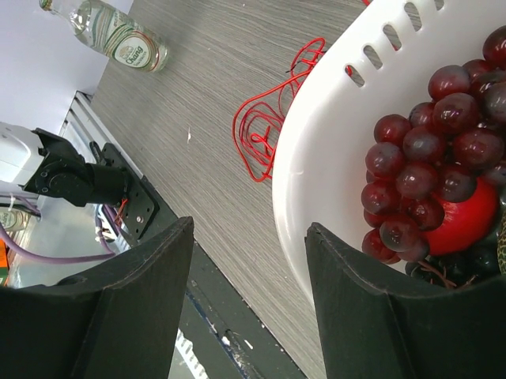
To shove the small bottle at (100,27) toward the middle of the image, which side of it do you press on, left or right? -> Left.
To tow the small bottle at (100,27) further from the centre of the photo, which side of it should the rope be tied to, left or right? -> Left.
